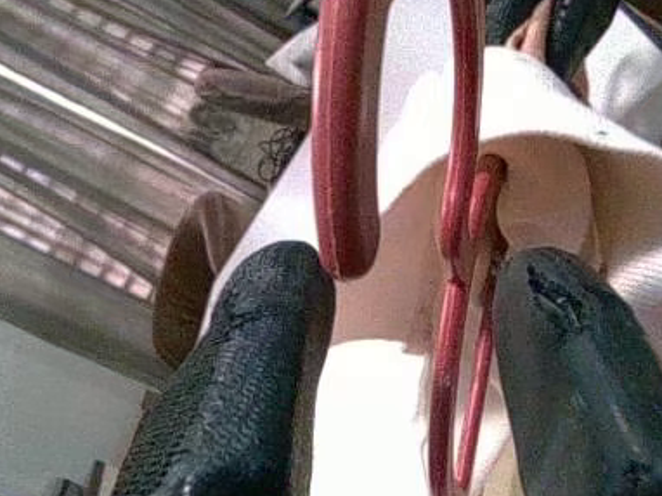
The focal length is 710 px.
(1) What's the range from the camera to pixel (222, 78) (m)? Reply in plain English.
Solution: In this image, the depth of pixel (222, 78) is roughly 1.188 m.
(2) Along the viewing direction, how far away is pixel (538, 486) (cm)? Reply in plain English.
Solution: In camera coordinates, pixel (538, 486) has a depth of 8.0 cm.
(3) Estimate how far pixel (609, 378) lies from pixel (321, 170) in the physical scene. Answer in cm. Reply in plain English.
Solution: The estimated distance from pixel (609, 378) to pixel (321, 170) is 3.7 cm.
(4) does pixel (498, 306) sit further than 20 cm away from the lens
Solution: no
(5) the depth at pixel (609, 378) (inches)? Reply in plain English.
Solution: Seen from the camera, pixel (609, 378) lies at a depth of 2.6 in.
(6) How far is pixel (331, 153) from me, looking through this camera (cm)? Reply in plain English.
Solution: Relative to the camera, pixel (331, 153) sits at a depth of 7.5 cm.
